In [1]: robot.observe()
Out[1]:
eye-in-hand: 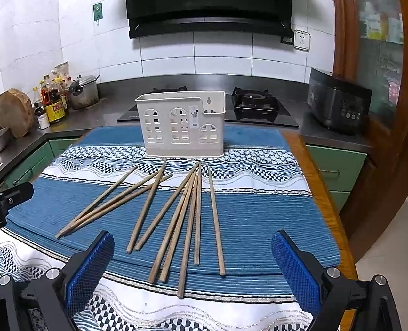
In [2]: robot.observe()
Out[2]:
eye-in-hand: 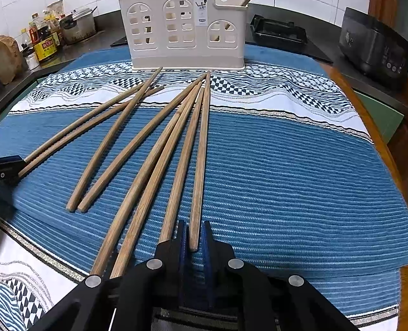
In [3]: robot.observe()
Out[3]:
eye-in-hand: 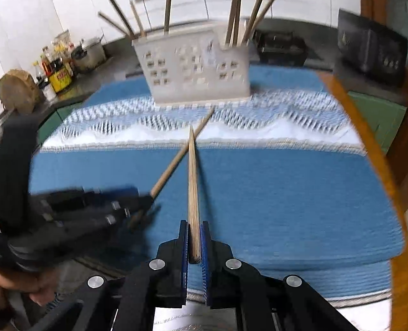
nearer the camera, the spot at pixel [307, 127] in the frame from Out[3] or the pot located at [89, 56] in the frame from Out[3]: the spot at pixel [307, 127] in the frame from Out[3]
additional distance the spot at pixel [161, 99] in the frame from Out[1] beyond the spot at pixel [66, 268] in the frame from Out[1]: 32.6 cm
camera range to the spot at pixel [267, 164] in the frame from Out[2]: 16.0 cm
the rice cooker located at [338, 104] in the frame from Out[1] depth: 62.6 cm
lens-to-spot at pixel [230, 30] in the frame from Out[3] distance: 24.3 cm
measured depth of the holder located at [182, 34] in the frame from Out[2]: 24.4 cm
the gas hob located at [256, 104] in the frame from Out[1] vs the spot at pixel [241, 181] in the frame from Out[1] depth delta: 46.5 cm
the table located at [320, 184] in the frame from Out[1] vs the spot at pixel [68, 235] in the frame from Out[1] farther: the table located at [320, 184] in the frame from Out[1]
